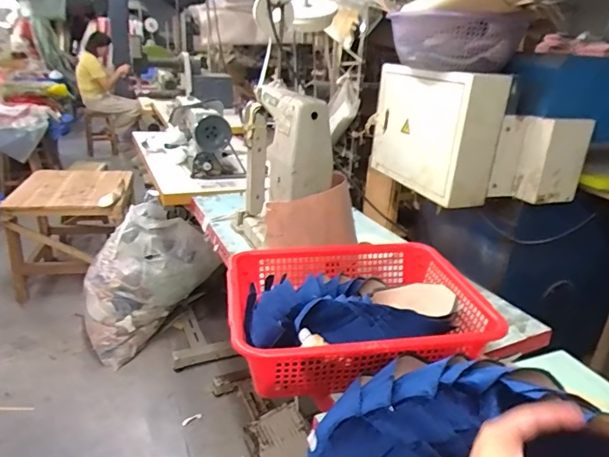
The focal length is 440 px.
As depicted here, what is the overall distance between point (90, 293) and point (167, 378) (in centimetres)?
43.6

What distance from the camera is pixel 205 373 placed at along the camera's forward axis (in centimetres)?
168.9

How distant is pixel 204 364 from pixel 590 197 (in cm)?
145.0

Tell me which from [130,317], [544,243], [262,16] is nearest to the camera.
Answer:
[262,16]

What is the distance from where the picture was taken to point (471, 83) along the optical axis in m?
1.205

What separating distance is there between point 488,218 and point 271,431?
3.178ft

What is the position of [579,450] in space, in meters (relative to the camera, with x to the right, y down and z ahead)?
(0.226, 0.182, 0.365)

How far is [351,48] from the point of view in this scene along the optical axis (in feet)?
8.069

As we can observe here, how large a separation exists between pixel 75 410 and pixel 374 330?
1.256 meters

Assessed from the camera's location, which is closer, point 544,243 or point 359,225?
point 359,225

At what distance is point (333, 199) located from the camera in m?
0.933

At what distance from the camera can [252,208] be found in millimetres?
1217

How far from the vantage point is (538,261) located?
1.481 meters

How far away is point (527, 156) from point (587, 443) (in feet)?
3.560

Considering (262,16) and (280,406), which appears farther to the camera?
(280,406)

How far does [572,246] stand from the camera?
144.8cm

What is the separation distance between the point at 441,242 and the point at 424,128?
18.69 inches

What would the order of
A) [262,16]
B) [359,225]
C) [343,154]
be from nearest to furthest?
[262,16]
[359,225]
[343,154]

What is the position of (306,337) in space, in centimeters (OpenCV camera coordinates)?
(0.3, 15.8, 64.3)

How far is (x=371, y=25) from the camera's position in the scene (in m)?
2.274

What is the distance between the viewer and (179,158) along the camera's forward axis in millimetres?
1730

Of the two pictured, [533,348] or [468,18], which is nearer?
[533,348]

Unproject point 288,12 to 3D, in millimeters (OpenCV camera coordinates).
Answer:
(-37, -497, 1022)
